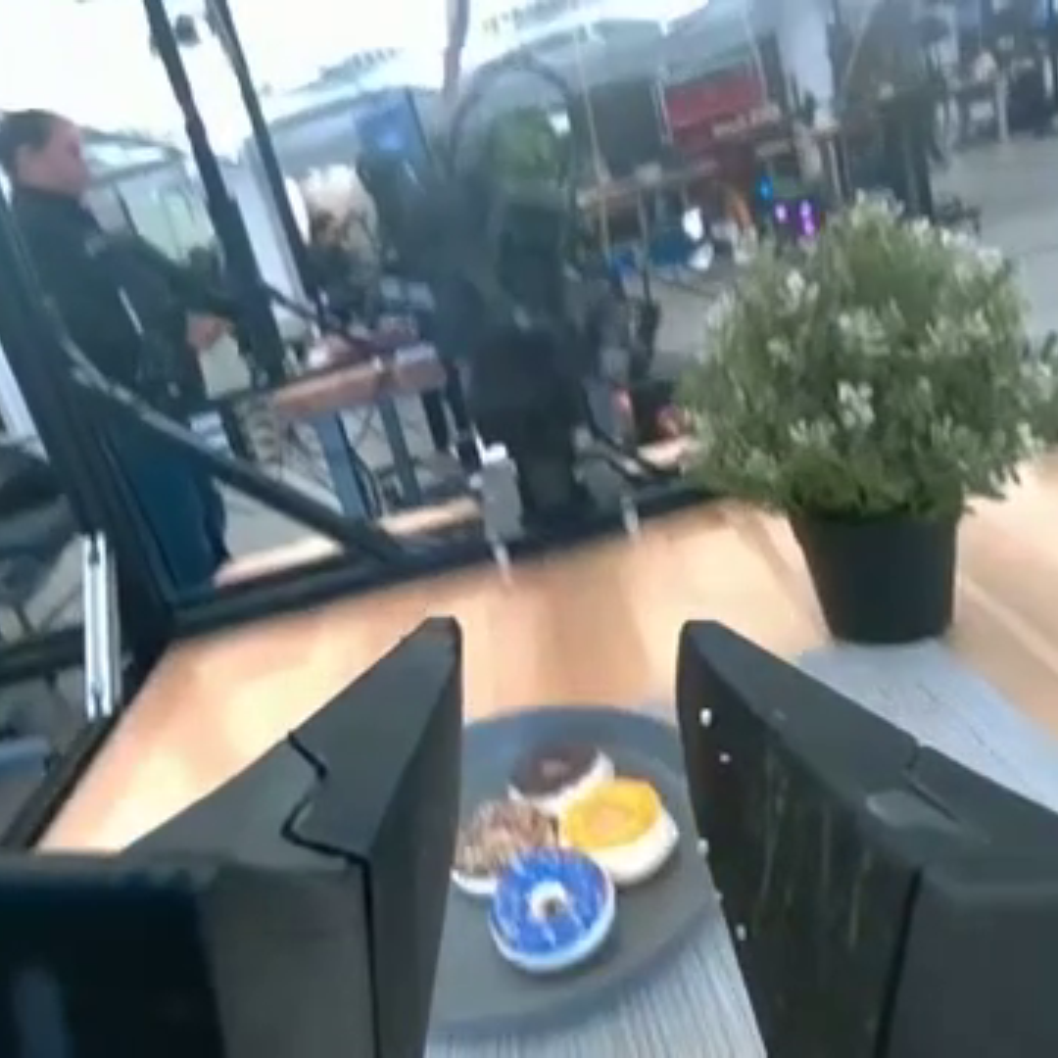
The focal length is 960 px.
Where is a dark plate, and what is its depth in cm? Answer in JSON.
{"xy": [489, 997], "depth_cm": 34.9}
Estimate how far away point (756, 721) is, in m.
0.08
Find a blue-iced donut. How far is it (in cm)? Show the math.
Pixel: (553, 897)
Edge pixels: (492, 911), (615, 911)
Span in the image = 615 - 492 = 123 px
Physical span: about 4.9 cm
Distance from the camera = focal length * physical span / span in the image = 960 * 4.9 / 123 = 38.2 cm
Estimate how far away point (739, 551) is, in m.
0.67
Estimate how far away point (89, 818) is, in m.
0.57
